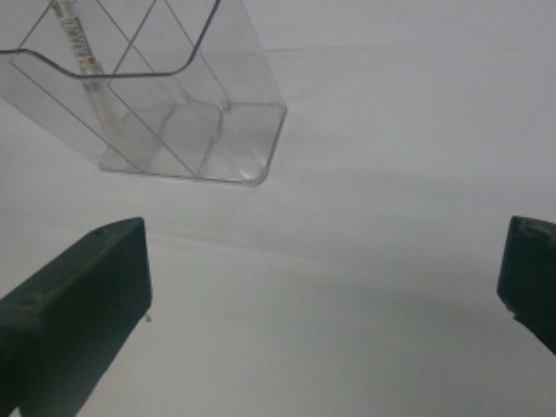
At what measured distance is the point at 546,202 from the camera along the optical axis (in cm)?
16.2

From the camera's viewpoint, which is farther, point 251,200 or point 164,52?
point 251,200

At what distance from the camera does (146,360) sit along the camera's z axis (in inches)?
7.42

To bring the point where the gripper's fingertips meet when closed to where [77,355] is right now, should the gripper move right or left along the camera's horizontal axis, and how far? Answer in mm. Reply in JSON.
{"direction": "left", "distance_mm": 47}

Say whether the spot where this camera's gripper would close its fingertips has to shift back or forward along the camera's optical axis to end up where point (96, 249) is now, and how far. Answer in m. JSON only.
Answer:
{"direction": "back", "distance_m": 0.037}

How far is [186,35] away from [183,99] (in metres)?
0.063

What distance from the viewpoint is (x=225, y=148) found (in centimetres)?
18.2

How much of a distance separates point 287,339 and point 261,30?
218mm

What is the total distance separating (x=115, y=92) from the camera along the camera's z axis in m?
0.160

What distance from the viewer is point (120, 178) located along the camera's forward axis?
0.253 meters

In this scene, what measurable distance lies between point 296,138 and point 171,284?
0.354ft

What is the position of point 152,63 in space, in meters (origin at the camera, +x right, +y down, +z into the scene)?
(-0.060, -0.070, 0.182)

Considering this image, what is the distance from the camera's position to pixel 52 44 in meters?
0.182

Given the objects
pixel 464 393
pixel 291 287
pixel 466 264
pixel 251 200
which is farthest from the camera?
pixel 251 200

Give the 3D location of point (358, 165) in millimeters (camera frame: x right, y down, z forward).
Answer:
(43, -23, 200)

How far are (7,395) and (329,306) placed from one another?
0.434ft

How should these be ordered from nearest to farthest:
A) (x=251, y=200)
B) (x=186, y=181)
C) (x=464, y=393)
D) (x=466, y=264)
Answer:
1. (x=464, y=393)
2. (x=466, y=264)
3. (x=251, y=200)
4. (x=186, y=181)

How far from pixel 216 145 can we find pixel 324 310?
0.301 ft

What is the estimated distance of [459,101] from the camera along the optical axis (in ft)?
0.650

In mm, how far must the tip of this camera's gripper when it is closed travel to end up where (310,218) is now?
84

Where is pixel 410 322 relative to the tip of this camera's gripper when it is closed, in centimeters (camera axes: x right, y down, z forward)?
(4.5, 4.2, 4.6)

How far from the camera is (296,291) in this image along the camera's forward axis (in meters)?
0.180

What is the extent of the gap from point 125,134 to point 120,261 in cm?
13.5

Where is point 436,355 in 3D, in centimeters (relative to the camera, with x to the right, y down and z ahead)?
(6.4, 5.9, 15.0)

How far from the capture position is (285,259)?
189mm

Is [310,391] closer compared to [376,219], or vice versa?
[310,391]

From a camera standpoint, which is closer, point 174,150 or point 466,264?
point 466,264
